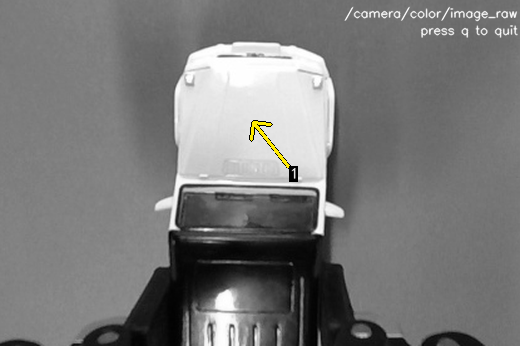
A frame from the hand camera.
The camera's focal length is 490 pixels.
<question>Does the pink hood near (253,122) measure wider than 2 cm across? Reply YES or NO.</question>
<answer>YES</answer>
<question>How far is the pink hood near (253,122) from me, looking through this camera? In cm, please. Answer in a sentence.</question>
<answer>The camera is separated from the pink hood near (253,122) by 14.8 cm.</answer>
